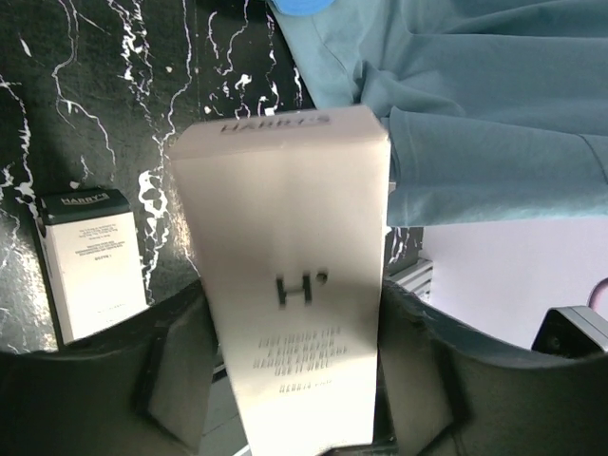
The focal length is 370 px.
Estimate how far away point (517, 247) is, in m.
0.701
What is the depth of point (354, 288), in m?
0.117
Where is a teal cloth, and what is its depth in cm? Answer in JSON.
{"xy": [475, 95], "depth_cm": 46.4}
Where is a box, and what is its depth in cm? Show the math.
Position in the image: (286, 275)
Edges: (206, 294), (381, 276)
Size in the image = √((381 - 206)² + (294 - 276)²) = 176 px
Actual size ≈ 5.3 cm
Depth = focal length · actual size / size in the image = 370 · 5.3 / 176 = 11.1 cm
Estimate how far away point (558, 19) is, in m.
0.460
